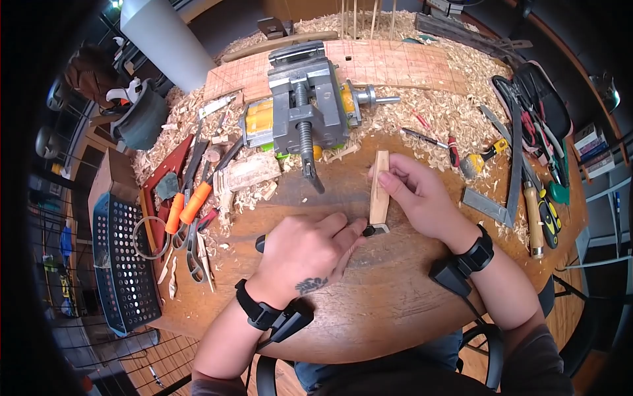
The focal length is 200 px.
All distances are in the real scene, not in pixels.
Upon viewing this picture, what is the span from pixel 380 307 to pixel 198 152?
425mm

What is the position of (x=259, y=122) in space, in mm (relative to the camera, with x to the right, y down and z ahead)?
(-117, -136, 274)

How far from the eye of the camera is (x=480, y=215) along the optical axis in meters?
0.272

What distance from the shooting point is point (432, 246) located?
0.271m

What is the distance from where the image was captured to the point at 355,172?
0.984 feet

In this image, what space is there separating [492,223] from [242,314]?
0.395 m

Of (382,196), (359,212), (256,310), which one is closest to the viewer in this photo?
(256,310)

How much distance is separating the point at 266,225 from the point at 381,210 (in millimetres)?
171

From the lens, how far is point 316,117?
18.9 centimetres

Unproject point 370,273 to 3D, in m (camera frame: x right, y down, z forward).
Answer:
(0.048, 0.087, 0.275)

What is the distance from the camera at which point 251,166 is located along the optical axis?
0.293m

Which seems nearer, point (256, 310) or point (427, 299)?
point (256, 310)

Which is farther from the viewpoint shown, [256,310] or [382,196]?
[382,196]

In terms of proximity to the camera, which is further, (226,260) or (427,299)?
(226,260)

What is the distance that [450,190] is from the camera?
0.283m

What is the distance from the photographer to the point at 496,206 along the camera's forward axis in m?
0.264

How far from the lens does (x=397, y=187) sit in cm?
23.0

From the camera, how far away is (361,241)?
10.13 inches

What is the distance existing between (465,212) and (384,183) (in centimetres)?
15.6

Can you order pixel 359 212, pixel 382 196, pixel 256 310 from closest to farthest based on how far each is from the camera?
pixel 256 310 < pixel 382 196 < pixel 359 212

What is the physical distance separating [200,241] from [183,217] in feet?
0.174

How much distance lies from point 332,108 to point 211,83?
13.09 inches

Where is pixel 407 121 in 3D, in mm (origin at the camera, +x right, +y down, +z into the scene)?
(117, -149, 300)
